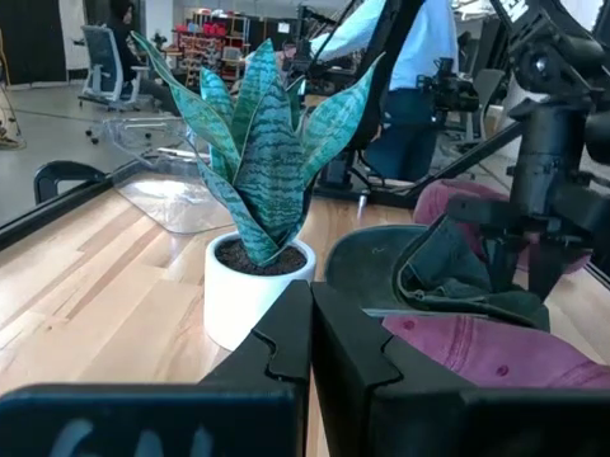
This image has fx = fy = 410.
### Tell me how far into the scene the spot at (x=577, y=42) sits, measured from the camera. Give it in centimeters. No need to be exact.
41 cm

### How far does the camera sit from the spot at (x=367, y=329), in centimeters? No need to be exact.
8 cm

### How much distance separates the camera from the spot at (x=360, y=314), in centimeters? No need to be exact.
9 cm

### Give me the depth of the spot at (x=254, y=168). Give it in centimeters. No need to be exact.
30 cm

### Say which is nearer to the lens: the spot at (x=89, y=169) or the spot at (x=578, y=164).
The spot at (x=578, y=164)

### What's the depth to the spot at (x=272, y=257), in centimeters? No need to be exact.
35 cm

